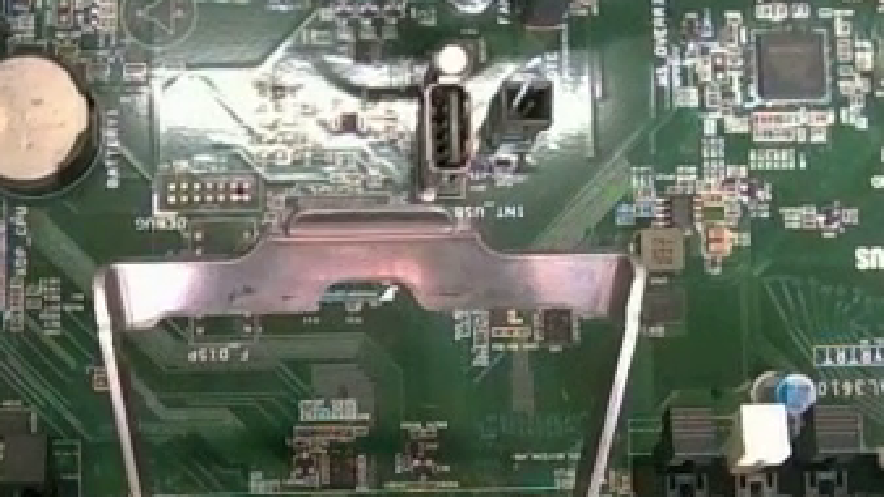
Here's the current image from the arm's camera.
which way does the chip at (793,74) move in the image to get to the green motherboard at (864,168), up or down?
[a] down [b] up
a
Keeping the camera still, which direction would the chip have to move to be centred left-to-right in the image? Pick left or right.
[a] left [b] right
a
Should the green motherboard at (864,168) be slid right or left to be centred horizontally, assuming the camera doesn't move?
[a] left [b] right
a
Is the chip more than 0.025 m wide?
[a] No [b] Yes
a
